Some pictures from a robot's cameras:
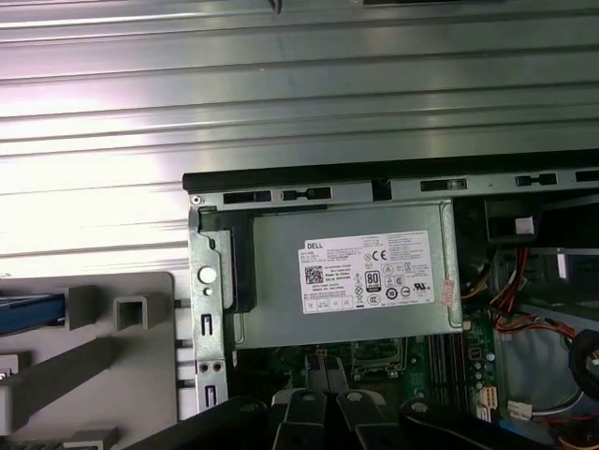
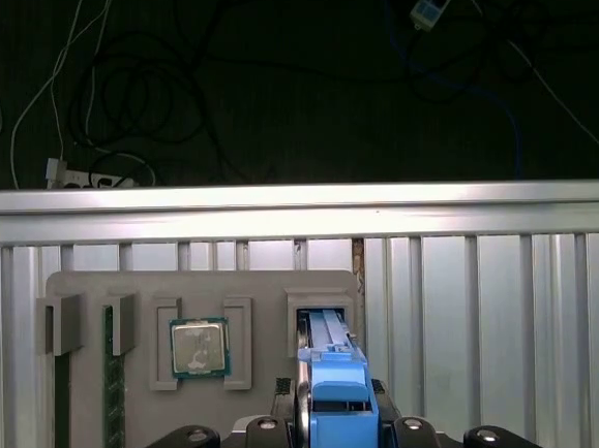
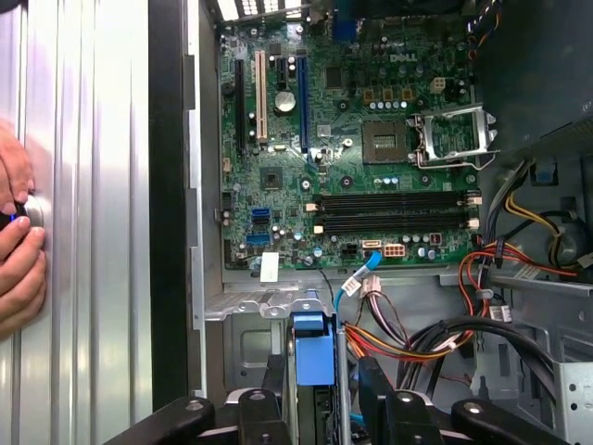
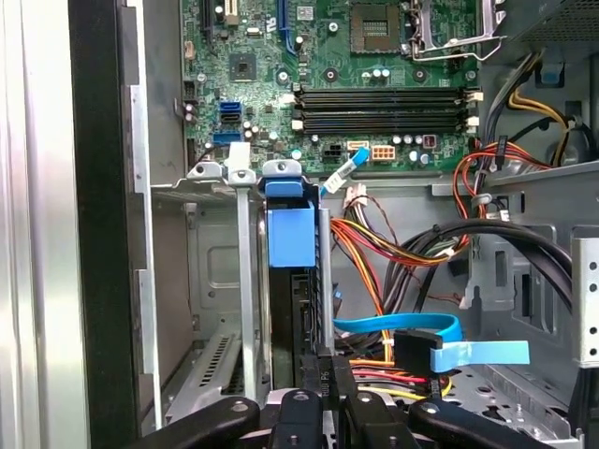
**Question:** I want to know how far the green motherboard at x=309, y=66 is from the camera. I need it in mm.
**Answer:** approx. 307mm

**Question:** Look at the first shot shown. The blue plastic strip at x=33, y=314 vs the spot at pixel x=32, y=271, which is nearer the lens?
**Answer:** the blue plastic strip at x=33, y=314

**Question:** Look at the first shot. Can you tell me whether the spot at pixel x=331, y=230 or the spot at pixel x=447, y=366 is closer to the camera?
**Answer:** the spot at pixel x=331, y=230

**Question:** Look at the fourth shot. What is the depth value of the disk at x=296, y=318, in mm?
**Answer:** approx. 174mm

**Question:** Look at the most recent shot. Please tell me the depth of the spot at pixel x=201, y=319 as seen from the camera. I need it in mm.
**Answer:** approx. 321mm

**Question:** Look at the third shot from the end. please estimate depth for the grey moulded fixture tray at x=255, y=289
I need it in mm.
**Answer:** approx. 272mm

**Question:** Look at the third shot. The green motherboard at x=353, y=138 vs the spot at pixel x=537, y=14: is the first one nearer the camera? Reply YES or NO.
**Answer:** NO

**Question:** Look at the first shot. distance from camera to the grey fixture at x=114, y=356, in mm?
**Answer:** approx. 361mm

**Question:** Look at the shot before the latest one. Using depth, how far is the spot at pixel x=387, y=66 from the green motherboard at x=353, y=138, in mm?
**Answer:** approx. 80mm

